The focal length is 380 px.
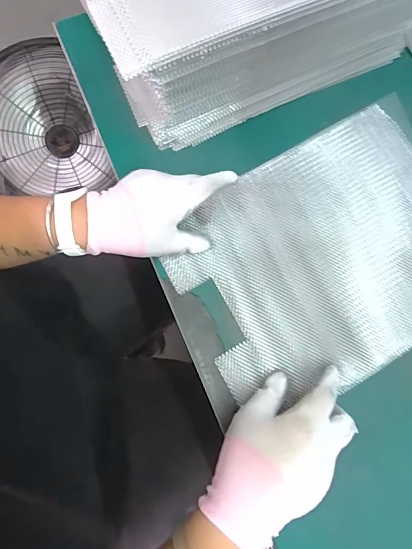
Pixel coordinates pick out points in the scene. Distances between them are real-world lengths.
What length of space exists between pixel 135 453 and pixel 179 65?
0.439 meters

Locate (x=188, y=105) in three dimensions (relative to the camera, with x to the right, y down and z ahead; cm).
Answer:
(-1.9, -17.8, 37.9)

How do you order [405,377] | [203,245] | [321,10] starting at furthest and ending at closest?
[405,377], [203,245], [321,10]

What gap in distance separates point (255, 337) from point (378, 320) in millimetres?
133

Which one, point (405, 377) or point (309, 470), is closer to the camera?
point (309, 470)

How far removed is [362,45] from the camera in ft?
1.404

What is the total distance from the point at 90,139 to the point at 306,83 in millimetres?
611

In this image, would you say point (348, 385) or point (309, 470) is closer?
point (309, 470)

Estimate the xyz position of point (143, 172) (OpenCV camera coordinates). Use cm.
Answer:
(-6.5, -10.8, 38.6)

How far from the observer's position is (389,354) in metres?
0.432

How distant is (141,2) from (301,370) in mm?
442

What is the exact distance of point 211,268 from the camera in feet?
1.415

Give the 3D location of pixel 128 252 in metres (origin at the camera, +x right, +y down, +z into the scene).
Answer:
(-0.078, -0.024, 0.381)

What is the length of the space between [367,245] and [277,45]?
24.0 centimetres

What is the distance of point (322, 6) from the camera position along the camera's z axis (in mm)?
321

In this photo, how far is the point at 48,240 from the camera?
36.9 centimetres

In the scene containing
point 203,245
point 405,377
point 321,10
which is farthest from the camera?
point 405,377

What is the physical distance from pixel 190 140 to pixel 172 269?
155 mm

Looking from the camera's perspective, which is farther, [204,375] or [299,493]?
[204,375]

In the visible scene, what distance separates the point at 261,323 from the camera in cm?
43.8

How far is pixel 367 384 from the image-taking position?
53.3 cm

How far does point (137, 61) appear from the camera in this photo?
0.296 meters

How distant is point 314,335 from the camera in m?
0.437
